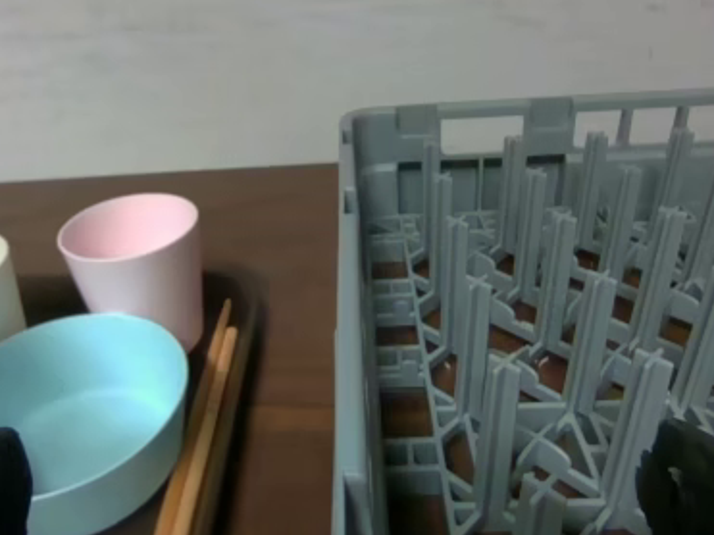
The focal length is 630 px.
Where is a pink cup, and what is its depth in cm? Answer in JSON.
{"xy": [120, 266], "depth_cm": 31.7}
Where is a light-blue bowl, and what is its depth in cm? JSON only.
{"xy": [76, 382], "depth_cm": 33.5}
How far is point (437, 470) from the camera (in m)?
0.28
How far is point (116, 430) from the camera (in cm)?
32.2
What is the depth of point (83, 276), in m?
0.32
